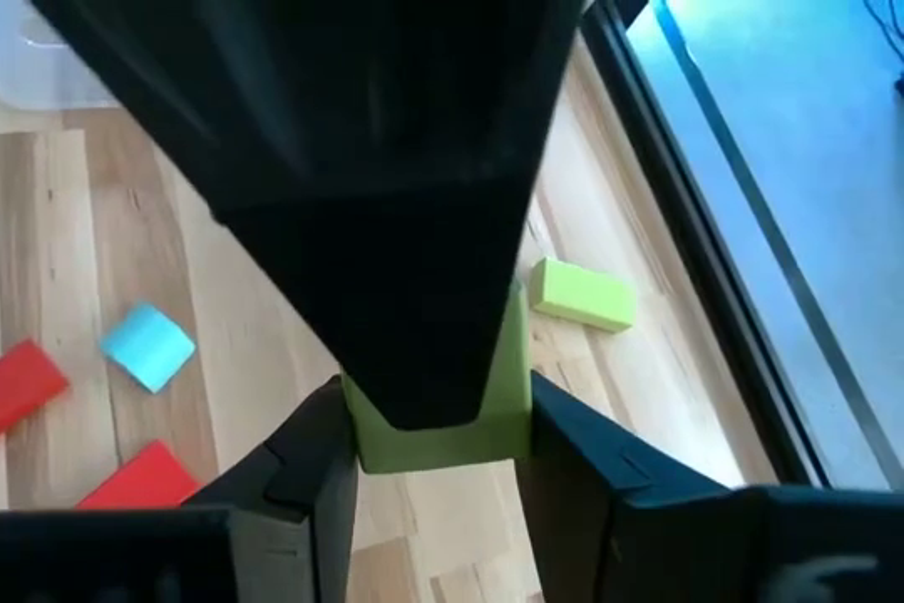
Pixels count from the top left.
Query: If we moved the teal block at pixel (146, 345) instead of the camera, which way sideways would it need to go to be horizontally centred in the photo?
(A) left
(B) right
Result: (B) right
Query: With the gripper camera view in mind, would the teal block at pixel (146, 345) be narrower than 0.08 meters?
(A) No
(B) Yes
Result: (B) Yes
